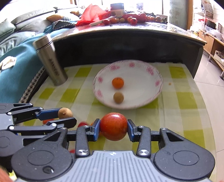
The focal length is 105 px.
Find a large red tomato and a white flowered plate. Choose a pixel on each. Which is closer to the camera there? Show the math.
Large red tomato: at (113, 126), depth ≈ 11.8 cm
White flowered plate: at (151, 96), depth ≈ 22.6 cm
Compare the depths: 11.8 < 22.6
Closer: large red tomato
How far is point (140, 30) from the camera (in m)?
0.254
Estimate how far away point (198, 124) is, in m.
0.173
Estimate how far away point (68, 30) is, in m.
0.490
